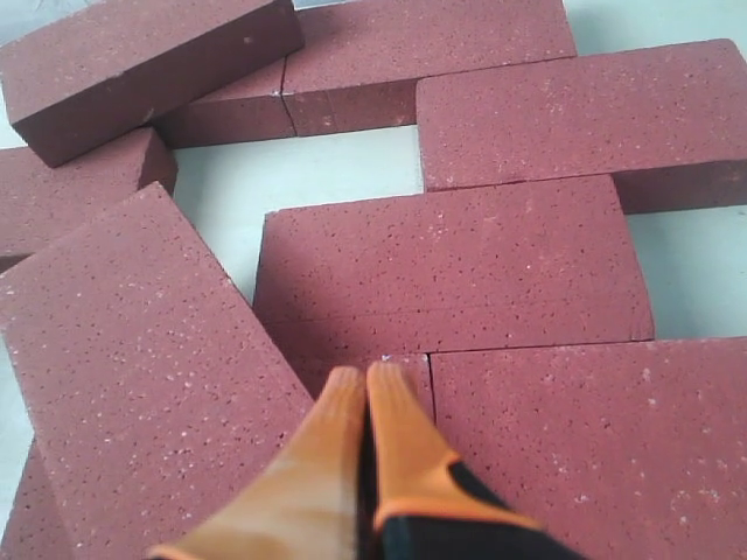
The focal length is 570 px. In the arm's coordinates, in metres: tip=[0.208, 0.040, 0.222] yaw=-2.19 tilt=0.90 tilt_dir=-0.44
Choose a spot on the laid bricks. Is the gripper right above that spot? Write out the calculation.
Laid bricks: pixel (456, 274)
Spot straight below the gripper: (446, 512)
Gap right in the image ~ 0.014 m
Gap up in the image ~ 0.134 m
Image right, in the arm's axes = (cos(yaw), sin(yaw)) = (cos(-2.19), sin(-2.19)) = (-0.580, -0.814)
Image up, in the arm's axes = (-sin(yaw), cos(yaw)) = (0.814, -0.580)
Move = gap right * image right + gap up * image up = 0.014 * (-0.580, -0.814) + 0.134 * (0.814, -0.580) = (0.101, -0.089) m
Target = tip + move = (0.208, 0.040) + (0.101, -0.089) = (0.309, -0.049) m
Length of the move = sqrt(0.101**2 + (-0.089)**2) = 0.135 m
Lined up (within 0.02 m)? 0.135 >= 0.02, so no
